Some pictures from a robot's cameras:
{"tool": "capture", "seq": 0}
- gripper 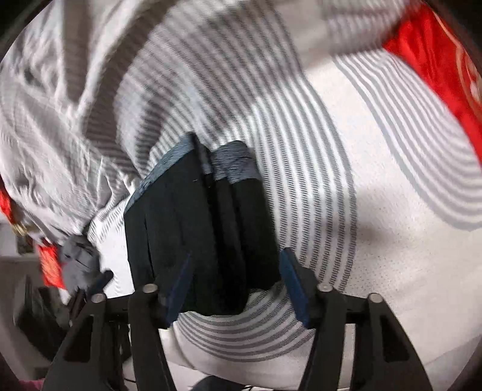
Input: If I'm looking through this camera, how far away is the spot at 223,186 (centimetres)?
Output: 19.1 centimeters.
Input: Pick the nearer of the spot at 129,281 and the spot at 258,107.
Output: The spot at 258,107.
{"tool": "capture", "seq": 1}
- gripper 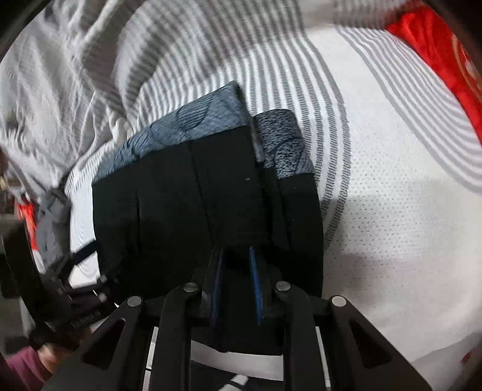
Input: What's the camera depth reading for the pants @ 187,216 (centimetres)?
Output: 13.3 centimeters.
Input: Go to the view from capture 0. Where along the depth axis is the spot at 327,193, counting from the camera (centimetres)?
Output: 17.3 centimeters.
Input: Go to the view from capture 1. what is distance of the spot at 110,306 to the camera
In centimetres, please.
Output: 13.0 centimeters.
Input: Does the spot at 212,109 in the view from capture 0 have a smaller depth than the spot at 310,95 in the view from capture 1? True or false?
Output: False.
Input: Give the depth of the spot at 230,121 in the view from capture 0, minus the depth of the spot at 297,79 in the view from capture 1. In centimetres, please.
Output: 9.0 centimeters.
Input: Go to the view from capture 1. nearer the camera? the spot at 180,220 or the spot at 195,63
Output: The spot at 180,220.
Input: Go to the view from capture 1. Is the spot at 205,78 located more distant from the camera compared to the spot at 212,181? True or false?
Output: True.
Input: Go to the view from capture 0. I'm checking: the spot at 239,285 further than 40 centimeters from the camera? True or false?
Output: False.
